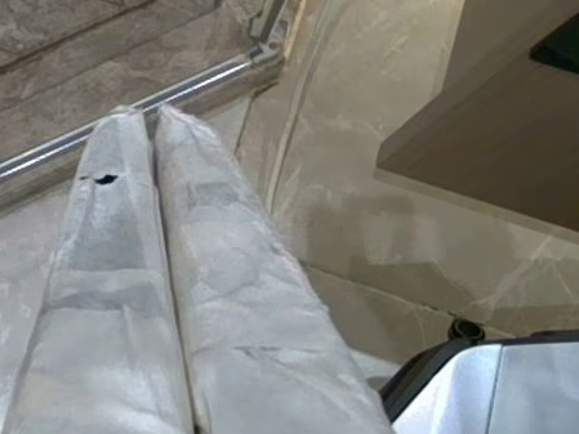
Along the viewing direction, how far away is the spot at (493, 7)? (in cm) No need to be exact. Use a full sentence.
Measured from the camera, the spot at (493, 7) is 47 centimetres away.
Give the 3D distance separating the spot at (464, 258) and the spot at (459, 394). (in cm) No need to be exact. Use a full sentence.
The estimated distance from the spot at (459, 394) to the spot at (464, 258) is 28 centimetres.
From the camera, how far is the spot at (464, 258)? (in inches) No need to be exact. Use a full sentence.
Relative to the camera, the spot at (464, 258) sits at a depth of 30 inches.
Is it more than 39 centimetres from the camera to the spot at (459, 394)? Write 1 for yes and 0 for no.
1
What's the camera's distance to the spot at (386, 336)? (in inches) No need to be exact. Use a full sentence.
In camera coordinates, the spot at (386, 336) has a depth of 29 inches.
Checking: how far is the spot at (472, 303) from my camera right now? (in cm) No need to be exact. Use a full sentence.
The estimated depth of the spot at (472, 303) from the camera is 75 centimetres.
